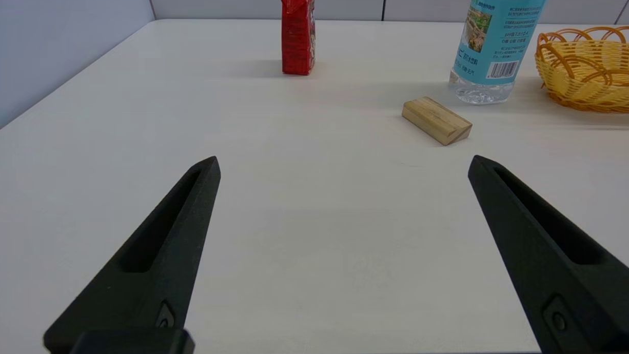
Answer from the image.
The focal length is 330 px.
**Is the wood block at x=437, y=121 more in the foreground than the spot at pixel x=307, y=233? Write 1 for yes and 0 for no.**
0

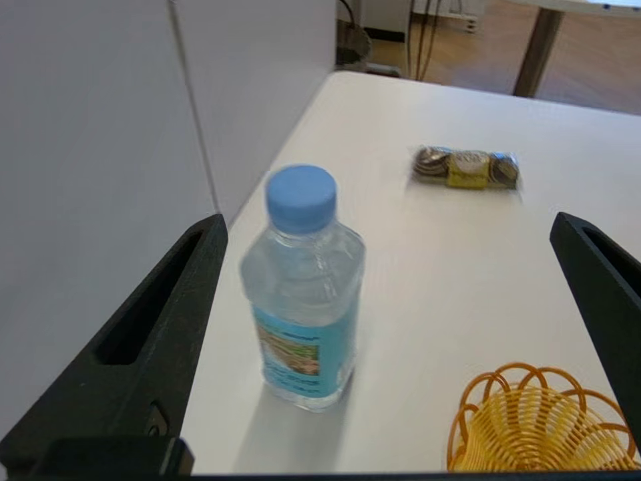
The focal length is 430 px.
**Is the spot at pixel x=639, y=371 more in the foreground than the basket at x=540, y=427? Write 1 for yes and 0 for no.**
1

